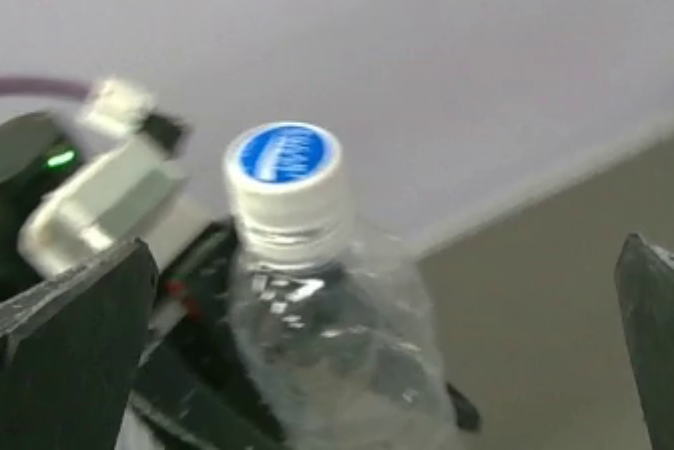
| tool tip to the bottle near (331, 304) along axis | 2.9 cm. |
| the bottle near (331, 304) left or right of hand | Left. |
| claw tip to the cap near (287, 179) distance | 5.7 cm. |
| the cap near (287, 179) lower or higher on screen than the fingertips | Higher. |
